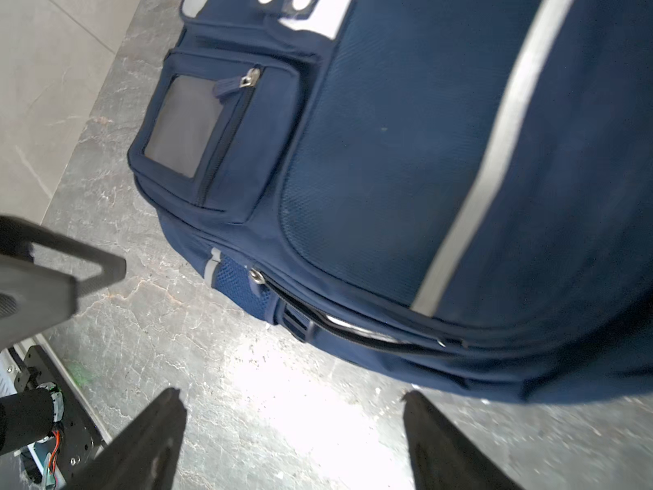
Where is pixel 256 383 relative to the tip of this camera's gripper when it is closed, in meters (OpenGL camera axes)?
(-0.063, -0.082, -0.182)

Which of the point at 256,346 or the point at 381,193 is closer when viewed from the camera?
the point at 381,193

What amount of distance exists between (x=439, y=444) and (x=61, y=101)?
0.665 metres

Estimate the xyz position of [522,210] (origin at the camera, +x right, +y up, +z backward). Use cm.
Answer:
(9.3, 1.6, -14.3)

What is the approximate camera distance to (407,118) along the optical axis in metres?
0.162

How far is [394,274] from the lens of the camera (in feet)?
0.491

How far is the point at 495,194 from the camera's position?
14.5cm

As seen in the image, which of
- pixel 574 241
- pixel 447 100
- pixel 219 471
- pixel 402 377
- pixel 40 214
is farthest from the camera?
pixel 40 214

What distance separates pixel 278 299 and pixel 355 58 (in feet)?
0.550

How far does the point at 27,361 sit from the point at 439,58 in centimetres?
61.7

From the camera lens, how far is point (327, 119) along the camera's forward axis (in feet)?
0.560

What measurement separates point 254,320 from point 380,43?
24.7 centimetres

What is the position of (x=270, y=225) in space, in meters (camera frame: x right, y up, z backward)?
(-0.037, 0.012, -0.175)

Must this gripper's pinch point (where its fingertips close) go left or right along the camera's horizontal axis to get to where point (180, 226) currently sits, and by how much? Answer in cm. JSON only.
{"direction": "left", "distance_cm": 11.1}

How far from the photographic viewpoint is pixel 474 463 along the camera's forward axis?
0.220 ft

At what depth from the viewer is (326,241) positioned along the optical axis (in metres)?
0.159

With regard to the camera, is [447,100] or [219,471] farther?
[219,471]

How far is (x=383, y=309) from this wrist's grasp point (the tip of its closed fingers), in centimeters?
6.8

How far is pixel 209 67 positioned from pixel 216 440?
33.8 cm

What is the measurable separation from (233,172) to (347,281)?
0.360ft

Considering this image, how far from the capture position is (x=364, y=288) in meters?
0.151

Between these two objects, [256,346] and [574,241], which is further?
[256,346]

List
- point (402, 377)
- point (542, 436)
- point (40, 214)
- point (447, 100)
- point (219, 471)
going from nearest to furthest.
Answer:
point (447, 100), point (402, 377), point (542, 436), point (219, 471), point (40, 214)

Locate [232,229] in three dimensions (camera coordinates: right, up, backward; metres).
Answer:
(-0.069, 0.010, -0.191)

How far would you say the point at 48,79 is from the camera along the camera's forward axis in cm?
40.7

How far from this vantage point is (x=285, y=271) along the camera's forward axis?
0.172 m

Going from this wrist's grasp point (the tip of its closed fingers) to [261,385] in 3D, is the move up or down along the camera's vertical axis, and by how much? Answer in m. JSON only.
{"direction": "down", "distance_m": 0.083}
